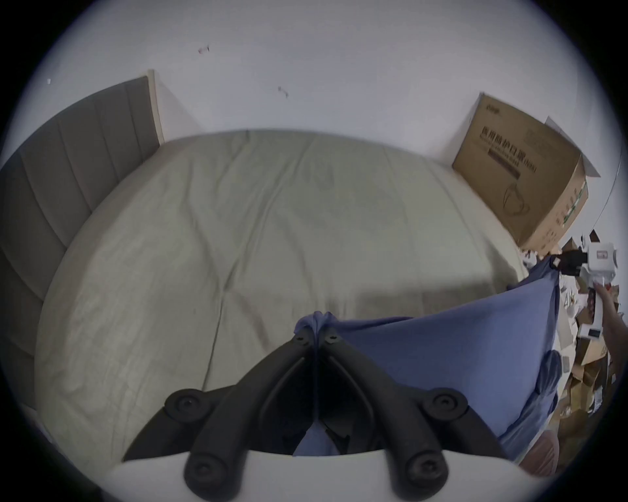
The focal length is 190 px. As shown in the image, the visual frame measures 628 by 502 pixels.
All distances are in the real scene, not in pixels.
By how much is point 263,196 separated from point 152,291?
0.838 ft

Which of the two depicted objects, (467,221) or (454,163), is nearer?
(467,221)

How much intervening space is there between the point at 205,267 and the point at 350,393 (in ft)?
0.789

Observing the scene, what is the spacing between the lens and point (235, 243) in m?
0.264

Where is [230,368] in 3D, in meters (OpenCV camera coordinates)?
(-0.089, 0.125, 0.160)

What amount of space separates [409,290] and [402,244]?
0.300 ft

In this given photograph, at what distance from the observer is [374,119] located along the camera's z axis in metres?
0.646

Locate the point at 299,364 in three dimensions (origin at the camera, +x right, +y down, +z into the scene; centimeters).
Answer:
(-0.7, 5.1, 7.4)

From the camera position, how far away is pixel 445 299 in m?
0.245

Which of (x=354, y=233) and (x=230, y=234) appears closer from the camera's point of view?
(x=230, y=234)

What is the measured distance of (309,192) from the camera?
0.367 m

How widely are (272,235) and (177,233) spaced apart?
0.172m

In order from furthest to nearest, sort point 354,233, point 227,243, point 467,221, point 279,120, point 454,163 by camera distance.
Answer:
1. point 454,163
2. point 279,120
3. point 467,221
4. point 354,233
5. point 227,243

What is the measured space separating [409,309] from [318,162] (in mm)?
416

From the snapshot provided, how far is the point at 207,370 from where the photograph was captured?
153mm

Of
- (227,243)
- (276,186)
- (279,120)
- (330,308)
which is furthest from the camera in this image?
(279,120)

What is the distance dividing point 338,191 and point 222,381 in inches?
15.13

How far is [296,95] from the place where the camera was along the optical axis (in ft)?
1.845

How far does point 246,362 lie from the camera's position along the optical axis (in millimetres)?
168

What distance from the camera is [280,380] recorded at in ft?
0.202

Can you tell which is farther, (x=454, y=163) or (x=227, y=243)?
(x=454, y=163)

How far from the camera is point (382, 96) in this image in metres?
0.560

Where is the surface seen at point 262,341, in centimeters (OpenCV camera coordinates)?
(-5.8, 9.9, 18.5)
